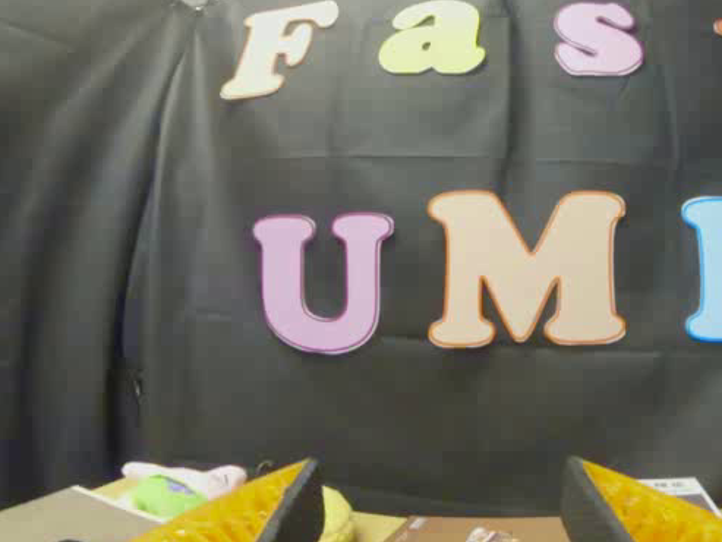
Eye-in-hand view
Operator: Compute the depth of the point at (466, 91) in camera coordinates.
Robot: 91.5 cm
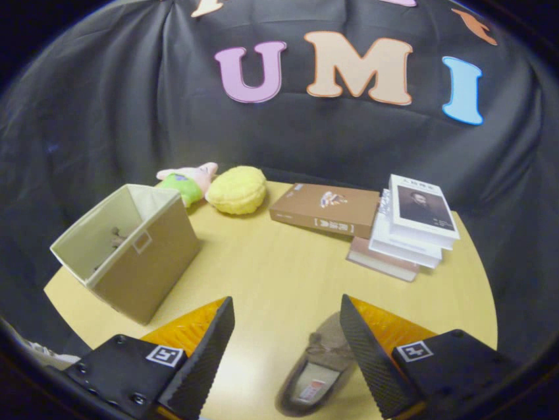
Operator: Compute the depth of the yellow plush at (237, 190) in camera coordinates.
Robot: 54.8 cm
